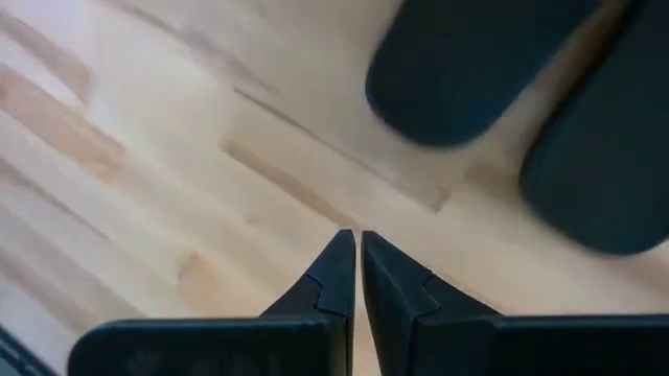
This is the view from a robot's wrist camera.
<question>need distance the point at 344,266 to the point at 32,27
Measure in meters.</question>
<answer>0.370 m</answer>
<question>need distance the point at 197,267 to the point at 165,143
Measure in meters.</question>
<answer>0.105 m</answer>
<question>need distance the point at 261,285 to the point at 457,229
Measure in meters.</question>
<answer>0.154 m</answer>
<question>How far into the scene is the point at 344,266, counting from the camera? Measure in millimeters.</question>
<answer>79 mm</answer>
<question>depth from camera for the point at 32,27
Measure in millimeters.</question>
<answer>291 mm</answer>
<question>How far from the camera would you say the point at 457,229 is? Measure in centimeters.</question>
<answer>22.0 cm</answer>
